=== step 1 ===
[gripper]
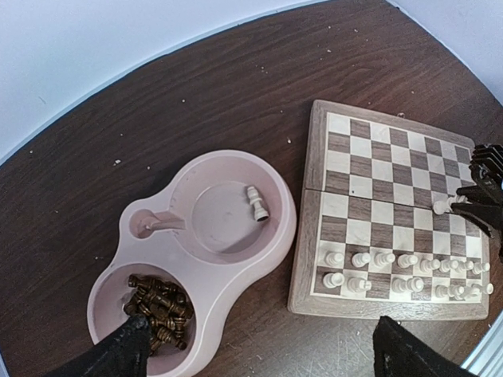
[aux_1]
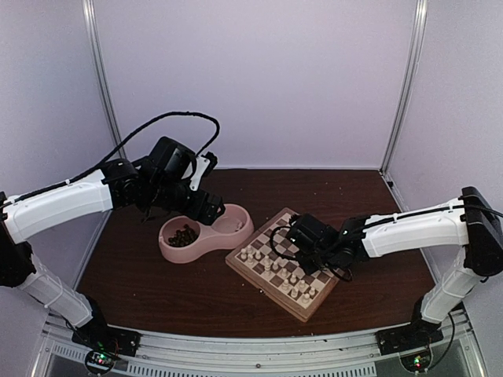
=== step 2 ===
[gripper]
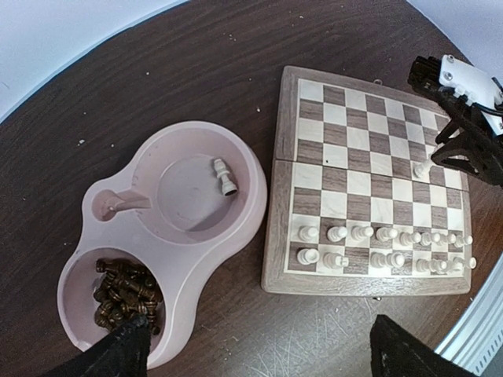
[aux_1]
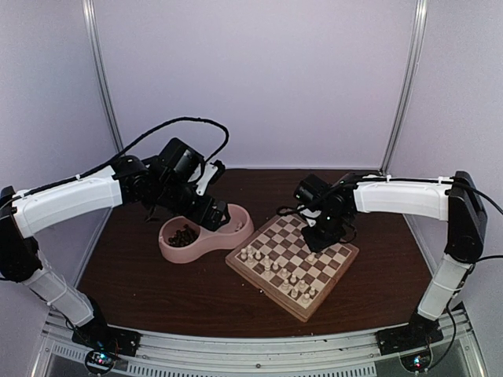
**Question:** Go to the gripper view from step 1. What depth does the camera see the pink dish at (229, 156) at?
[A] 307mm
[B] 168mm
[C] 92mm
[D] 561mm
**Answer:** [A] 307mm

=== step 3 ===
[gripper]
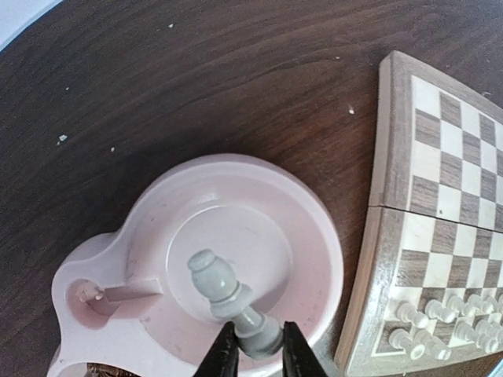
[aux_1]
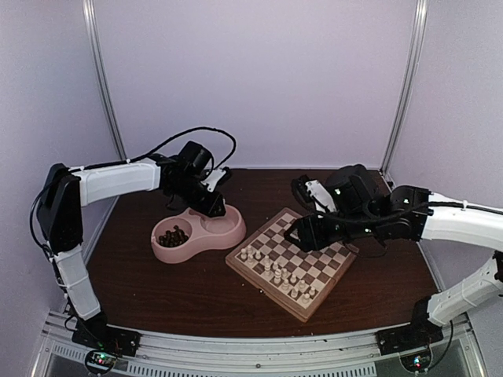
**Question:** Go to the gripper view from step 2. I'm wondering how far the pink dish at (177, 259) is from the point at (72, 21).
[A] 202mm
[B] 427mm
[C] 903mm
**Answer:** [B] 427mm

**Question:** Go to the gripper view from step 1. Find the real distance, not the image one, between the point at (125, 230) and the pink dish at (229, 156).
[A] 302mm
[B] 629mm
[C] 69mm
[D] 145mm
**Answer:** [D] 145mm

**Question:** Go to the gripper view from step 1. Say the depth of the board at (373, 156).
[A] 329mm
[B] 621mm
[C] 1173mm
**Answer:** [A] 329mm

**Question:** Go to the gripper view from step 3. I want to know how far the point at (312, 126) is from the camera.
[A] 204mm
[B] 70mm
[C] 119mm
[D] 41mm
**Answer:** [A] 204mm

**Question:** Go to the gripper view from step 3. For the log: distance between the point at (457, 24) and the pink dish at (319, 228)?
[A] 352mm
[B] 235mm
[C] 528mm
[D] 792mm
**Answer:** [A] 352mm

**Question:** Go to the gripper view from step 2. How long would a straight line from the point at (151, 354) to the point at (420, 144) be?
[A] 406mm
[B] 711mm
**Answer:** [A] 406mm

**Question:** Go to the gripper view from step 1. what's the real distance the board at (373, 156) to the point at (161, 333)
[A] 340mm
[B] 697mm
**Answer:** [A] 340mm

